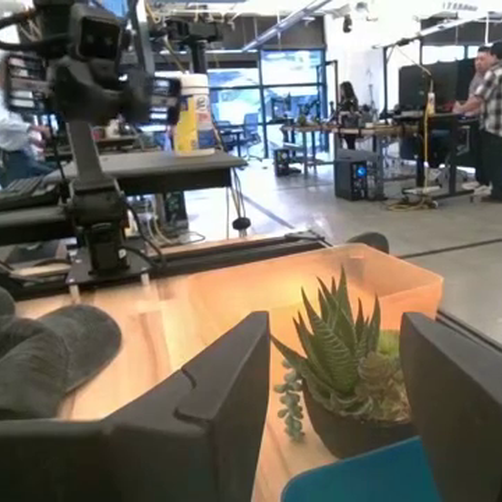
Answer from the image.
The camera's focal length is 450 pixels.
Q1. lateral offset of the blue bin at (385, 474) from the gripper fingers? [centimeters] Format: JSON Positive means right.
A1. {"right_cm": 3.9}

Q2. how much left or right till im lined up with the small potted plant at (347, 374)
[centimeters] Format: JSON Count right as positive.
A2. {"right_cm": 2.3}

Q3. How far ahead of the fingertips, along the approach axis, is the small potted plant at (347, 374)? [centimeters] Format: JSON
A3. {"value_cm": 16.0}

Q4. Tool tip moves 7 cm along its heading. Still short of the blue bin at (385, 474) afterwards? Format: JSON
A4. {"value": true}

